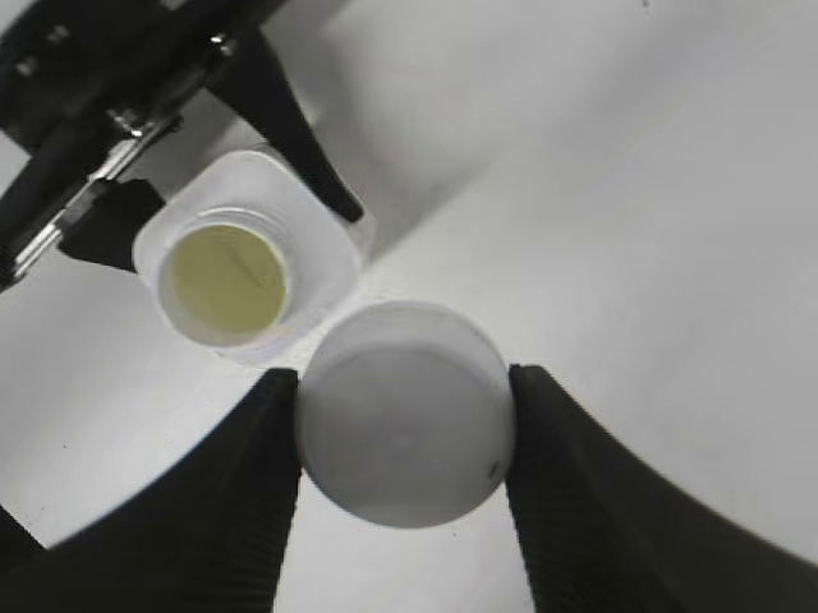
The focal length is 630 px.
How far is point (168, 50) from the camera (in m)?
0.198
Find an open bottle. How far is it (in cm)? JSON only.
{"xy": [237, 273], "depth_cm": 16.3}
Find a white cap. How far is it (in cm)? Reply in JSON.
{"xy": [407, 411], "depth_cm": 10.8}
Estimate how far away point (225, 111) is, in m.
0.280
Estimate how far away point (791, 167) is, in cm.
26.5
